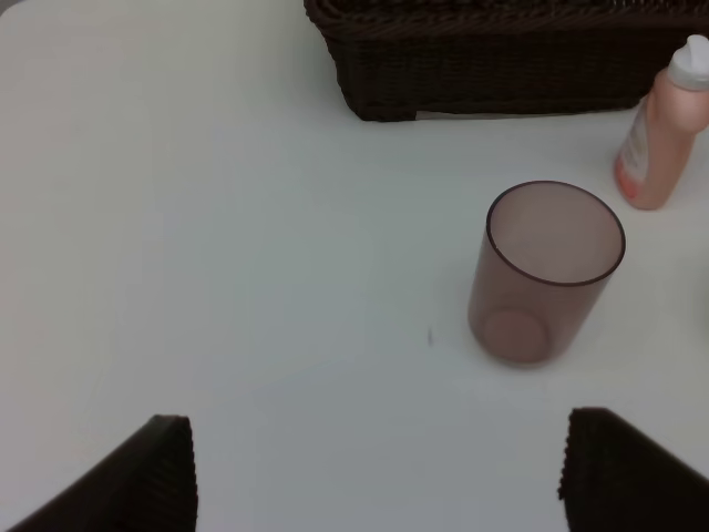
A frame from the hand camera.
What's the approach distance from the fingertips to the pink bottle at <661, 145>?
Measured along the approach axis, the fingertips are short of the pink bottle at <661, 145> by 32.8 centimeters.

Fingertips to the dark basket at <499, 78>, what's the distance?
Measured from the fingertips, the dark basket at <499, 78> is 42.0 centimeters away.

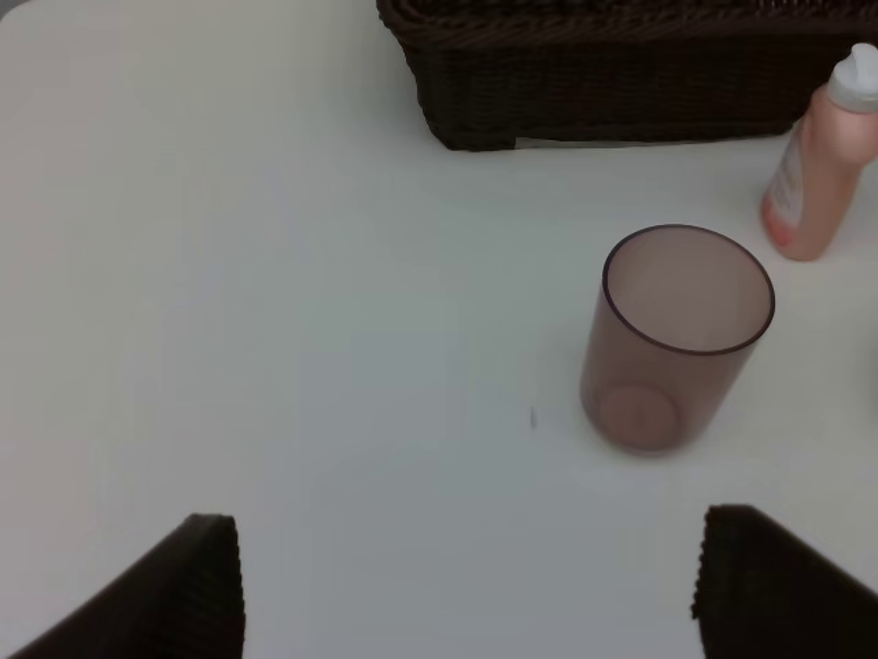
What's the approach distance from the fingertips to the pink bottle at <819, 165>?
Measured along the approach axis, the fingertips are short of the pink bottle at <819, 165> by 32.7 centimeters.

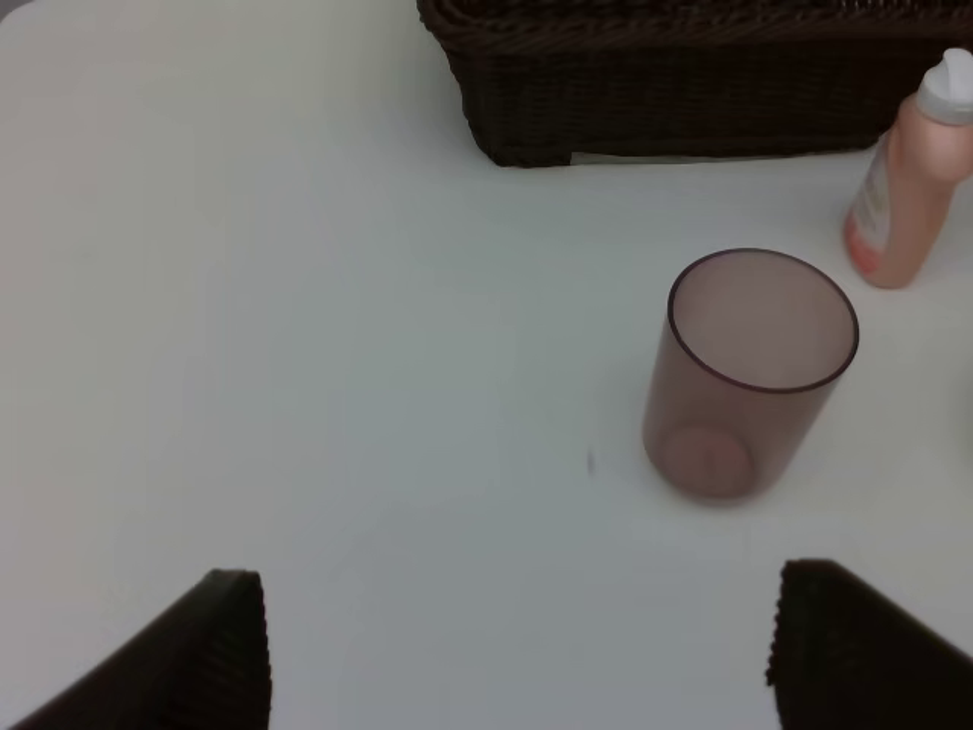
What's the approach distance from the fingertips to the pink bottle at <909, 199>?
Measured along the approach axis, the fingertips are short of the pink bottle at <909, 199> by 32.8 centimeters.

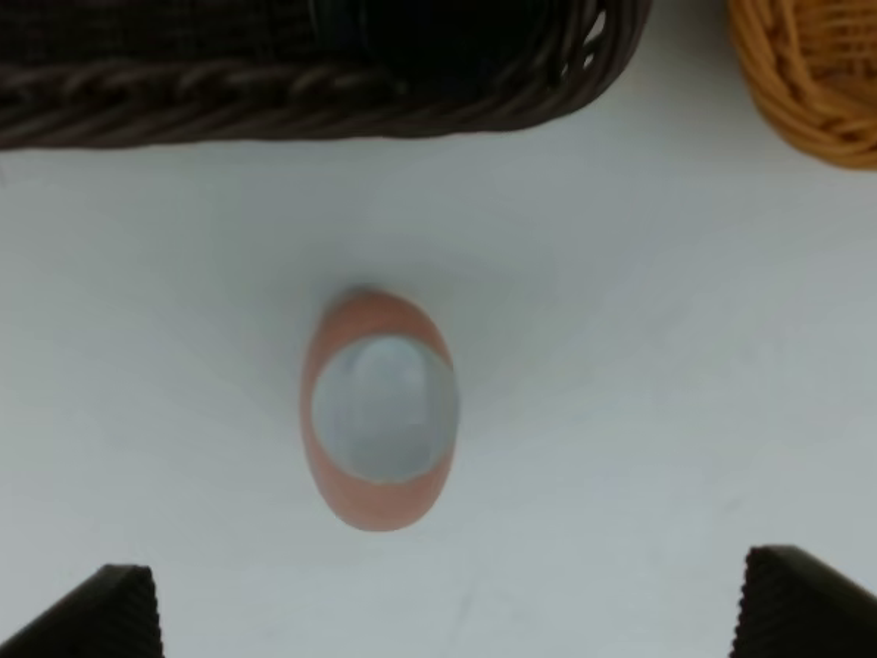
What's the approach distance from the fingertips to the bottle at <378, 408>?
Measured along the approach axis, the fingertips are short of the bottle at <378, 408> by 4.5 centimeters.

